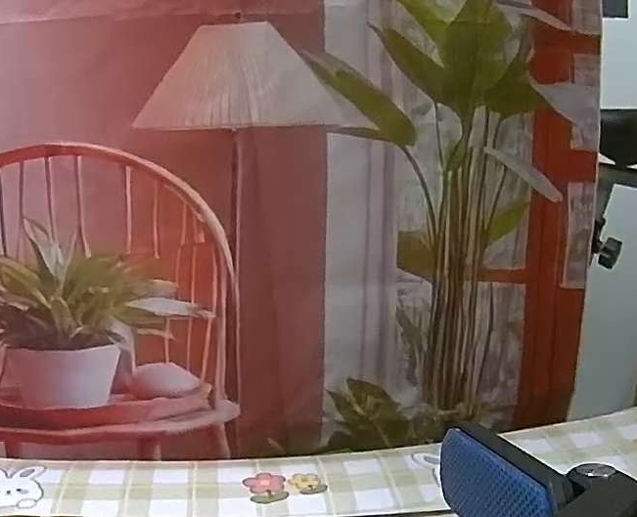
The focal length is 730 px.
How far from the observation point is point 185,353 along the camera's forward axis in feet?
2.95

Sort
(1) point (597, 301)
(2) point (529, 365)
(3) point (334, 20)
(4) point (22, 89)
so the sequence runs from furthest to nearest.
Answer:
(1) point (597, 301), (2) point (529, 365), (3) point (334, 20), (4) point (22, 89)

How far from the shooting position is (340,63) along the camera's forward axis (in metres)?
0.84

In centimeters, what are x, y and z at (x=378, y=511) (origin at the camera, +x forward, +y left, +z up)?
(66.9, -6.2, -24.0)

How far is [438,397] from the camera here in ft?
3.27

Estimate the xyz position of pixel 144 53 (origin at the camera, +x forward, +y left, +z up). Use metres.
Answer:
(0.778, 0.190, 0.230)

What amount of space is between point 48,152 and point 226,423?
1.369 feet

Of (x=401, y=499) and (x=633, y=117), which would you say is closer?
(x=401, y=499)

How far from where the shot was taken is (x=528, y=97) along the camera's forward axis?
90.6cm

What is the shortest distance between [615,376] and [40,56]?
1161mm

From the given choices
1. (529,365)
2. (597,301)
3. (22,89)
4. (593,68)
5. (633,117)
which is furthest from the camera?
(597,301)

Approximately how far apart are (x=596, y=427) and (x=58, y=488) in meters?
0.60

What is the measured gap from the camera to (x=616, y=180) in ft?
3.87

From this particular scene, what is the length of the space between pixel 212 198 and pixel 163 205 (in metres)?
0.06

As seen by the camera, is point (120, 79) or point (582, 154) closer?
point (120, 79)

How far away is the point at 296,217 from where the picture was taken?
879mm

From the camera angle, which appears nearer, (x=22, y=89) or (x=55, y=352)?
(x=22, y=89)

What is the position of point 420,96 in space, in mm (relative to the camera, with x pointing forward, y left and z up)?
(872, -127, 196)

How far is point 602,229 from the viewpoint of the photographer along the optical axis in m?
1.23

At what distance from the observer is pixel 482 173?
3.017ft

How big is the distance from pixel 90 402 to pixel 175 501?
0.875ft

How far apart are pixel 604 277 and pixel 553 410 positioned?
1.107ft

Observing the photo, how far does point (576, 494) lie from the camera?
98 millimetres
